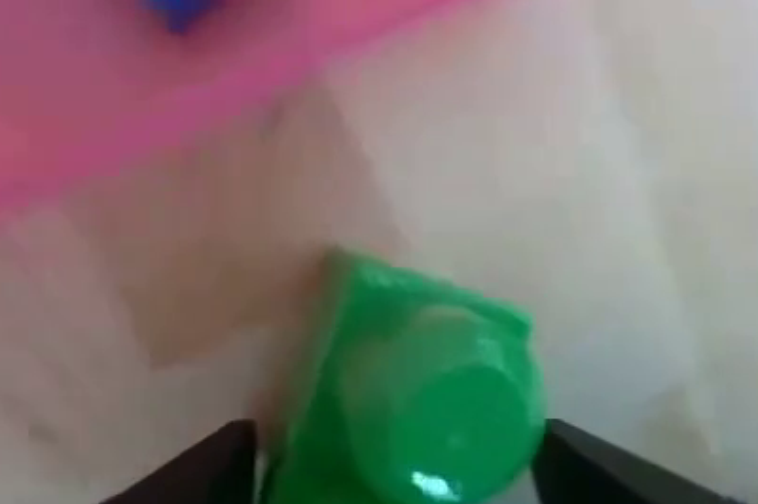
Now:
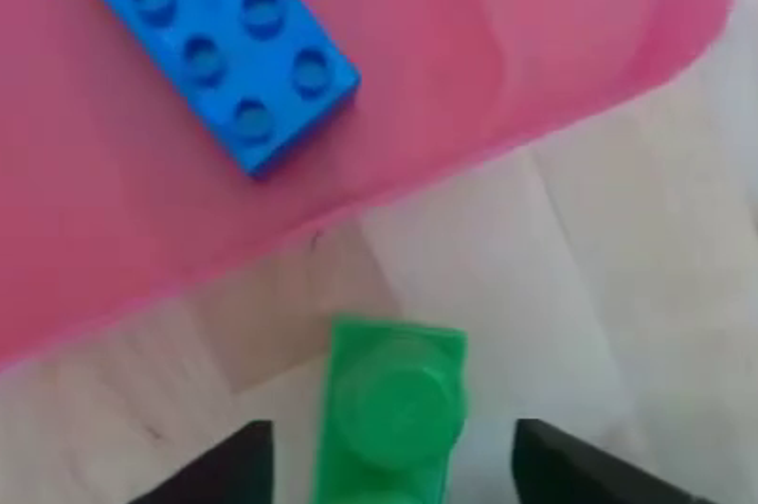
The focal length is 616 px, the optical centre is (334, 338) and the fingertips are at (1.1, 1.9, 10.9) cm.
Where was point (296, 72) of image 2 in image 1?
out of view
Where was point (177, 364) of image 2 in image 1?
[62, 326]
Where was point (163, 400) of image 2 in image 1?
[45, 380]
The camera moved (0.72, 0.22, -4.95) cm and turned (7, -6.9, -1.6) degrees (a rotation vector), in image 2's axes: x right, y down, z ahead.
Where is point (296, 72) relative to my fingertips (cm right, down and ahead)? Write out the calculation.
Same point in image 1: out of view, so can't triangulate
Depth ≈ 12.8 cm
Right of the camera = (x - centre x) * depth / focal length = (296 - 334) * 12.8 / 616 = -0.8 cm
Down from the camera = (y - centre y) * depth / focal length = (72 - 338) * 12.8 / 616 = -5.5 cm
Offset = (right, down, depth) - fingertips = (-0.8, -5.5, 12.8) - (1.1, 1.9, 10.9) = (-1.9, -7.4, 1.9) cm
Would the fingertips close on that exact spot? no
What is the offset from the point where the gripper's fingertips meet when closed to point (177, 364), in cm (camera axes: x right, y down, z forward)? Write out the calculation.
Same point in image 1: (62, 326)
Lens distortion: small
With the camera's turn undone = (62, 326) rotated by (-7, 6.9, 1.6) degrees = (145, 394)
Shift in x = 145 - 177 = -32 px
Pixels from centre = 145 - 334 = -189 px
Depth = (focal length * move right - pixels from centre * move ahead) / shift = (616 * 0.72 - (-189) * (-4.95)) / (-32) = (443.52 - 935.55) / (-32) = -492.03 / (-32) = 15.4 cm
Right of the camera = (x - centre x) * depth / focal length = (177 - 334) * 15.4 / 616 = -3.9 cm
Down from the camera = (y - centre y) * depth / focal length = (364 - 338) * 15.4 / 616 = 0.7 cm
Offset = (right, down, depth) - fingertips = (-3.9, 0.7, 15.4) - (1.1, 1.9, 10.9) = (-5.0, -1.2, 4.5) cm
Would the fingertips close on that exact spot? no
